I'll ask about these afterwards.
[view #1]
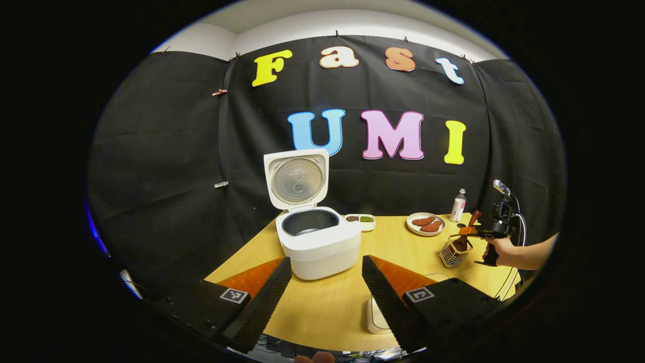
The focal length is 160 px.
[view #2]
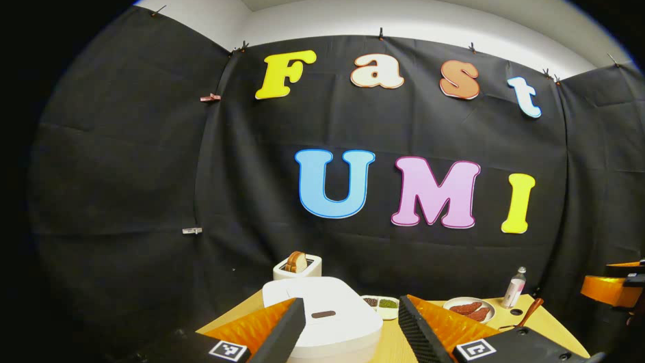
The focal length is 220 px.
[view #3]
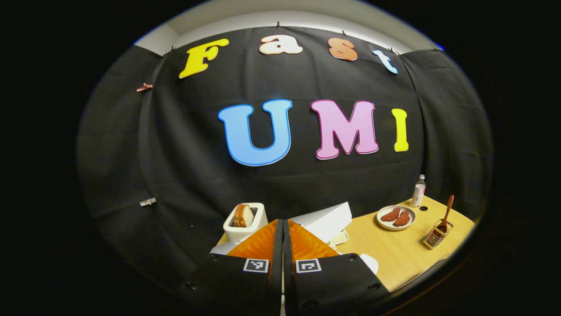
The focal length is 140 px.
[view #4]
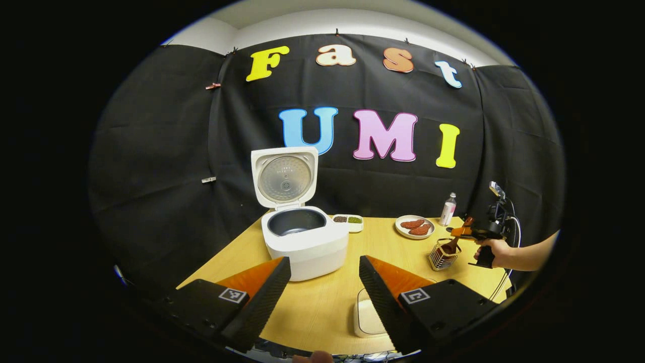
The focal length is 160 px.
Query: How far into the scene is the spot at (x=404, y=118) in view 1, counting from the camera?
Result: Looks like 694mm.
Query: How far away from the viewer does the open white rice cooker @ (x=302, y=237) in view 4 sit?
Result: I'd estimate 388mm.
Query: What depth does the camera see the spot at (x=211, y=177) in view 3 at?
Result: Roughly 570mm.
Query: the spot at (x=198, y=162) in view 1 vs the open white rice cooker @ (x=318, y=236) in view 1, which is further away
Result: It's the spot at (x=198, y=162) in view 1.
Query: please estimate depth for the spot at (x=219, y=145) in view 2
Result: Looks like 986mm.
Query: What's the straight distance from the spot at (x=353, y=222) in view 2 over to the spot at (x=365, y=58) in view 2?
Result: 877mm or so.
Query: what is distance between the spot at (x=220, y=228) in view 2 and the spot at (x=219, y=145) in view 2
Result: It's about 454mm.
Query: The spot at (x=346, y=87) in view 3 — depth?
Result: About 540mm from the camera.
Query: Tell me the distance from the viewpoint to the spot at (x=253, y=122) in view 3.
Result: 565mm, roughly.
